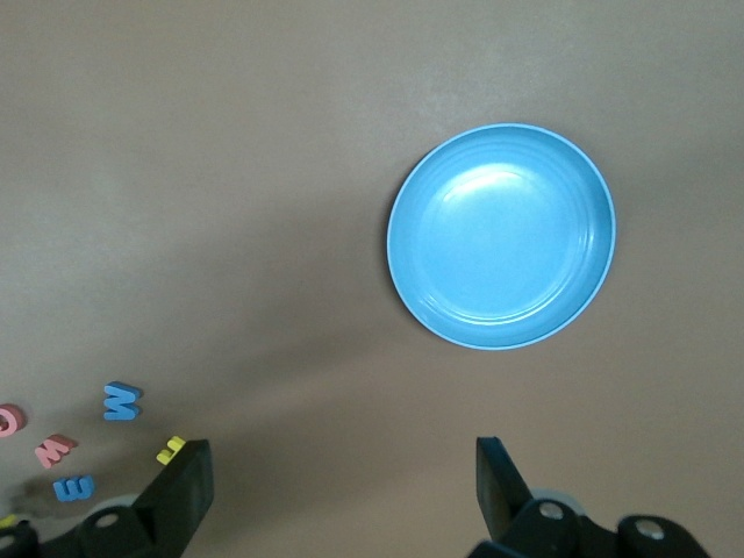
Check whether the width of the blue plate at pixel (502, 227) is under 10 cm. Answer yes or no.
no
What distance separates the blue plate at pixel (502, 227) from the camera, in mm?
405 mm
